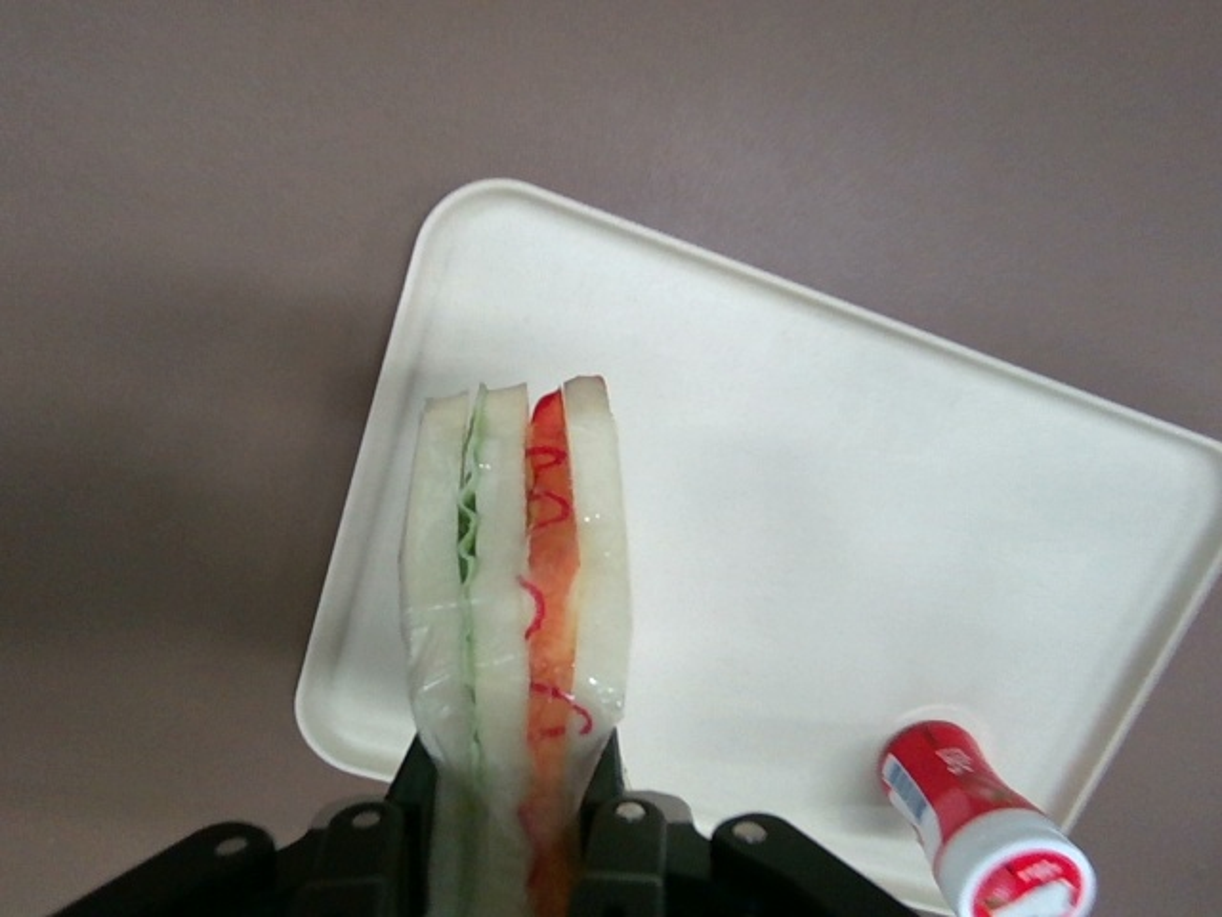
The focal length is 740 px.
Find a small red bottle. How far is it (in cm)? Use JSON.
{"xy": [982, 841], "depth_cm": 30.0}
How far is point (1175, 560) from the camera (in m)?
0.351
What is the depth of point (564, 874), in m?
0.120
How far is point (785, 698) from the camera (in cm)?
35.5
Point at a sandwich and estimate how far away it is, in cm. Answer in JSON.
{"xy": [516, 633], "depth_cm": 13.3}
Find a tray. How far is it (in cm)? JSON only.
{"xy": [860, 497], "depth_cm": 33.2}
